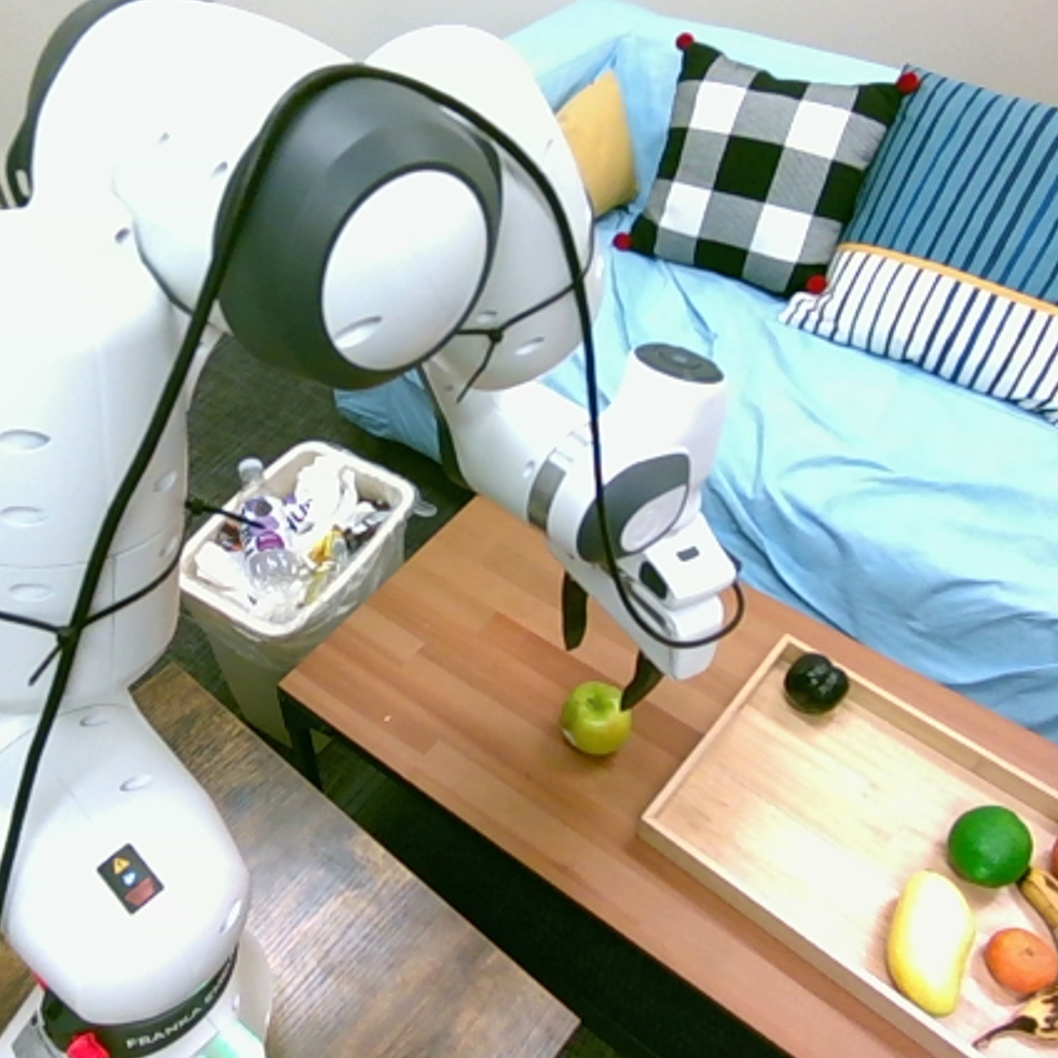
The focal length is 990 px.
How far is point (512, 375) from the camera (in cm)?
52.6
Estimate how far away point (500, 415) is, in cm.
72.5
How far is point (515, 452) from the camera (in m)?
0.712
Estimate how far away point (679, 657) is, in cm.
79.4
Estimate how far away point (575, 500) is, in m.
0.681
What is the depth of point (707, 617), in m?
0.786
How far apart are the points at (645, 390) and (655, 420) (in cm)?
2.4
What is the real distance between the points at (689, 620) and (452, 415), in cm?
25.2
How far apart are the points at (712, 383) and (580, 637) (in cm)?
33.6
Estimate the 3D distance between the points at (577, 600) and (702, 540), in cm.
16.7
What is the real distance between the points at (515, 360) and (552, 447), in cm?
19.4
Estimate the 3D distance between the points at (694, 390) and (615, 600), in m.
0.227
